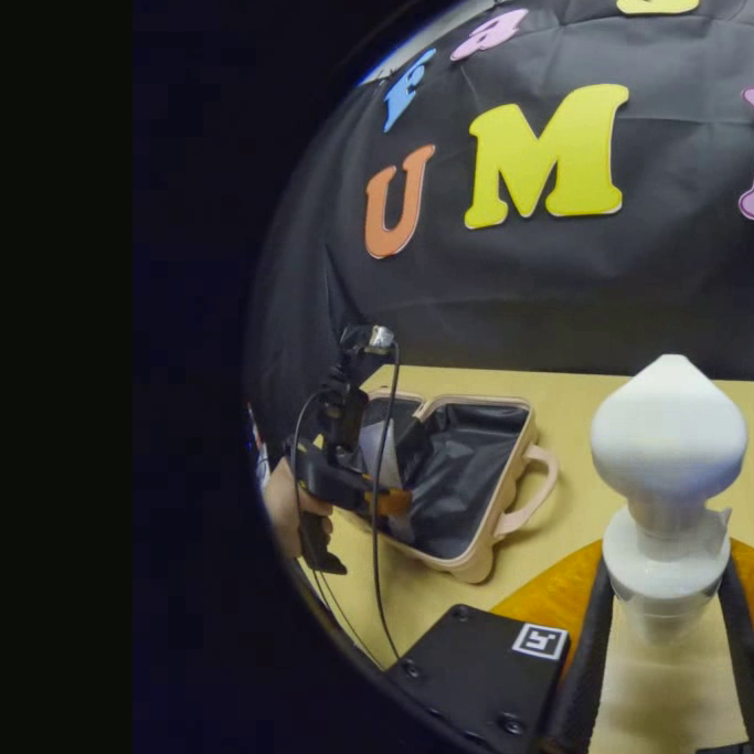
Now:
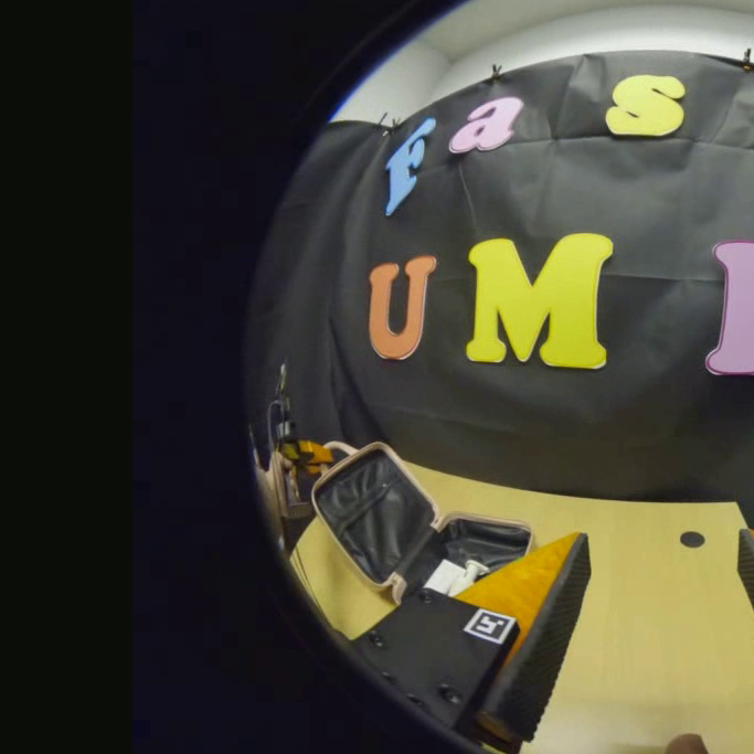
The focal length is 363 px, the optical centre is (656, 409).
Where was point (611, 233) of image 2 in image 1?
[626, 83]
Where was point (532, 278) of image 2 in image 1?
[538, 131]
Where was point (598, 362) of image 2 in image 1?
[613, 206]
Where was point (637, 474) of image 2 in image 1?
[659, 342]
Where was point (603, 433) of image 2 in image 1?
[620, 294]
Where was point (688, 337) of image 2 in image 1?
[718, 177]
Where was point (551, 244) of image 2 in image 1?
[560, 98]
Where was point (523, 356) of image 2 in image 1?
[527, 210]
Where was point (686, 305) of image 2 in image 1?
[714, 146]
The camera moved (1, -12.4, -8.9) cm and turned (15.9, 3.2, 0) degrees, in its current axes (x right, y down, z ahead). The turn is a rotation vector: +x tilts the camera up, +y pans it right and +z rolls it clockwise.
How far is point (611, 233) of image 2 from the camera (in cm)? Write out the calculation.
In image 1: (626, 83)
Lens distortion: too large to triangulate
Depth by eye ≈ 67.5 cm
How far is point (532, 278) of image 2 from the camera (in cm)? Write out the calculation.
In image 1: (538, 131)
Lens distortion: too large to triangulate
Depth by eye ≈ 71.3 cm
